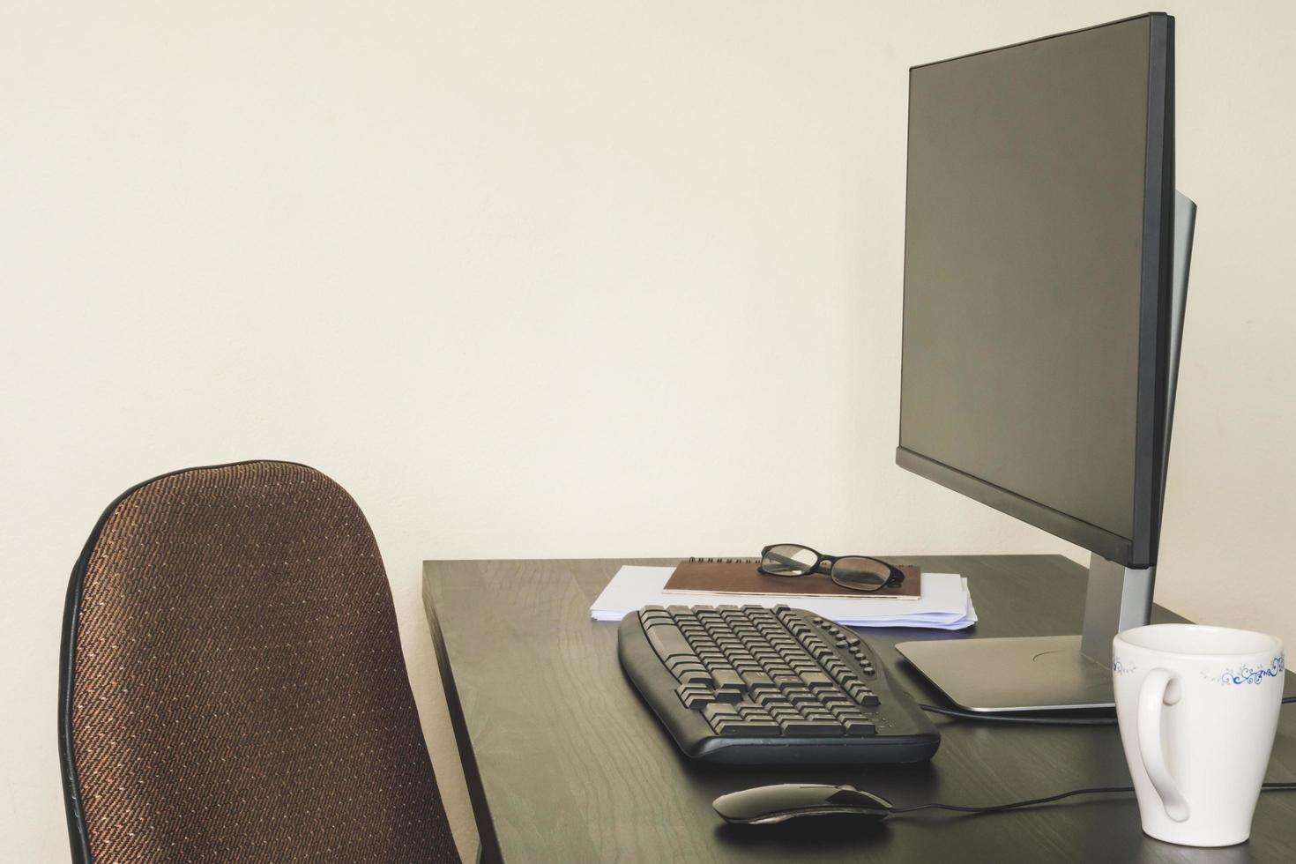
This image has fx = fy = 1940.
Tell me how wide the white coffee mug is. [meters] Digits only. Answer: 0.08
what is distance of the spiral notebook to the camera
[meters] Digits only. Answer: 1.55
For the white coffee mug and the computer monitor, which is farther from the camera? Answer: computer monitor
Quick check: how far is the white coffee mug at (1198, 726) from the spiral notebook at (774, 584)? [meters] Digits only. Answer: 0.58
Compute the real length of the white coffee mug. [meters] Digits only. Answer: 0.11
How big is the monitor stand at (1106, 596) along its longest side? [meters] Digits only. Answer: 0.35
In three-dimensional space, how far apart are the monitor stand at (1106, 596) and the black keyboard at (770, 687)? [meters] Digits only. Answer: 0.27
